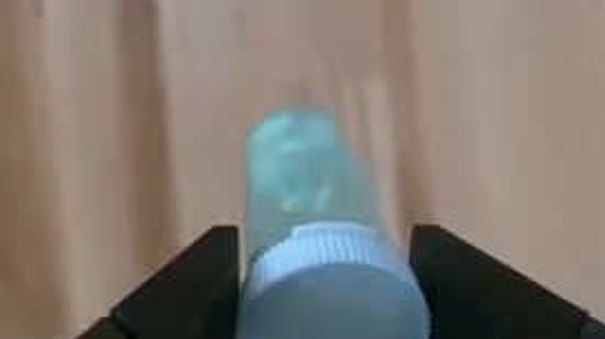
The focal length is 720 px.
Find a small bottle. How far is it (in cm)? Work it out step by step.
Position in the image: (335, 315)
Edges: (247, 258), (407, 267)
Apparent size = √((407 - 247)² + (267 - 258)²) = 160 px
Physical size ≈ 2.1 cm
Depth = focal length · physical size / apparent size = 720 · 2.1 / 160 = 9.4 cm
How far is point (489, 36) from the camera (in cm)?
28.6
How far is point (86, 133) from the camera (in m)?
0.27
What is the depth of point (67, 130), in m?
0.27
